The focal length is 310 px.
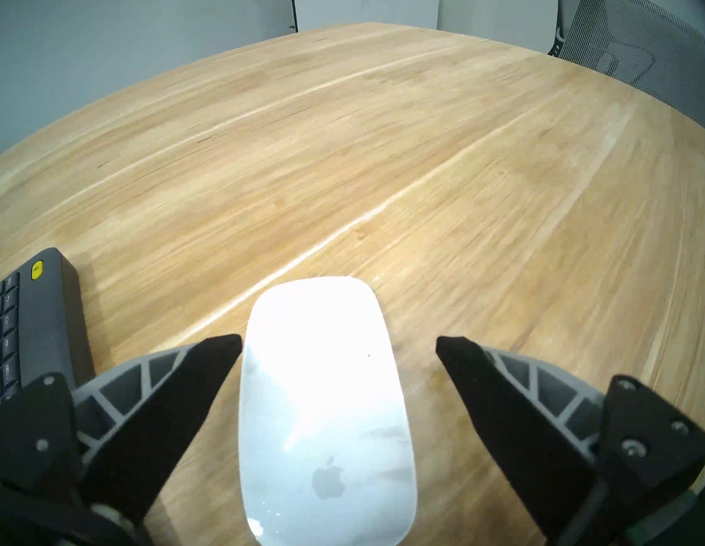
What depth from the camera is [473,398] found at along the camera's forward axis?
0.09 meters

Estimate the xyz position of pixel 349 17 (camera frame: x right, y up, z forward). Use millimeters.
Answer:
(-8, 1538, 1624)

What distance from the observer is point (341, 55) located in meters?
0.42

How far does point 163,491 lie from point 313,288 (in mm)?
101

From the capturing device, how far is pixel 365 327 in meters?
0.12

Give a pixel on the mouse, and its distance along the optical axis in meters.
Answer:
(322, 409), 0.102 meters

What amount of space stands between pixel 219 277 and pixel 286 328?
6.2cm

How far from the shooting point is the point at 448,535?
0.300ft

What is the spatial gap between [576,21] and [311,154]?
655mm

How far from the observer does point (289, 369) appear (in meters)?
0.11

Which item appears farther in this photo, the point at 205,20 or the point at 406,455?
the point at 205,20

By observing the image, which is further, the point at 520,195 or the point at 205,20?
the point at 205,20

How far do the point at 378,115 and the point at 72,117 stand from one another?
0.45 m

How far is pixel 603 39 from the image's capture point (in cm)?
44.8

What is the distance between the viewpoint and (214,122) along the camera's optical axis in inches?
11.31

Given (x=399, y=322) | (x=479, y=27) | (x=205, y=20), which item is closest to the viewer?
(x=399, y=322)

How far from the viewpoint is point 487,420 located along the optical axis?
8.1 centimetres

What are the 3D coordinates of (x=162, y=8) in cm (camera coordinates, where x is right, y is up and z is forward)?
(-93.6, 131.4, 116.8)
